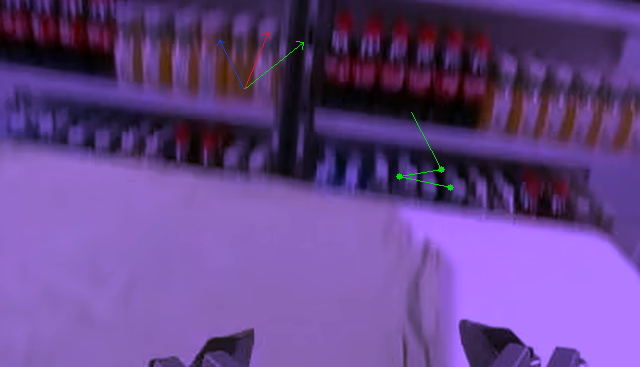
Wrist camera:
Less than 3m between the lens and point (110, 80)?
Yes.

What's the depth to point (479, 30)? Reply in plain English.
The depth is 1.3m.

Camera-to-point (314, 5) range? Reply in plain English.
1.3m or so.

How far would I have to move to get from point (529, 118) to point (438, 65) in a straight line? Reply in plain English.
~0.3m

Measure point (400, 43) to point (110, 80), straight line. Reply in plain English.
I get 0.8m.

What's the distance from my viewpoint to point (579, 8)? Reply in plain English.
1.3m, roughly.

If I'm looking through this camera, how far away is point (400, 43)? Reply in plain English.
Its depth is about 1.3m.

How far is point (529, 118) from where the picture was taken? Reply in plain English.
I'd estimate 1.3m.

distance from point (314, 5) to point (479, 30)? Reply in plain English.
My estimate is 0.4m.

